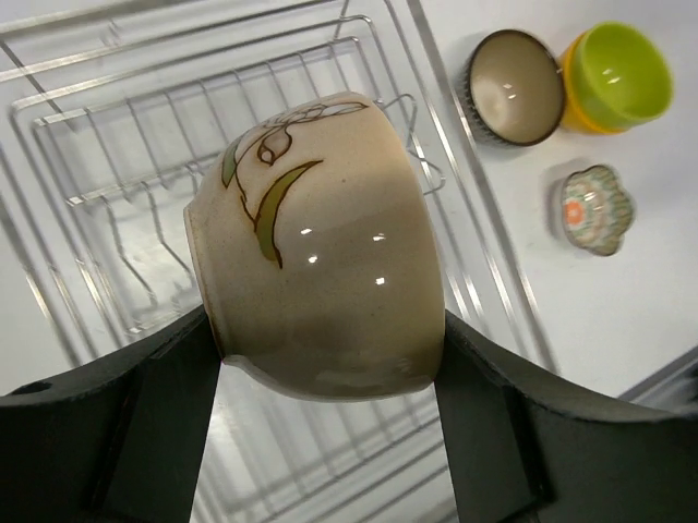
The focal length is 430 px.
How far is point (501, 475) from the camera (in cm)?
8.2
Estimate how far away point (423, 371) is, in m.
0.12
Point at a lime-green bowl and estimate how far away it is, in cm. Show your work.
Location: (618, 75)
Edges: (600, 24), (638, 125)
Apparent span = √((638 − 600)² + (125 − 24)²) = 108 px
True span ≈ 11.2 cm
Distance = focal length × true span / apparent span = 430 × 11.2 / 108 = 44.6 cm
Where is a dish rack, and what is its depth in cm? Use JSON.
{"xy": [127, 95], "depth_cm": 35.8}
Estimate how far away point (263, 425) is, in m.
0.38
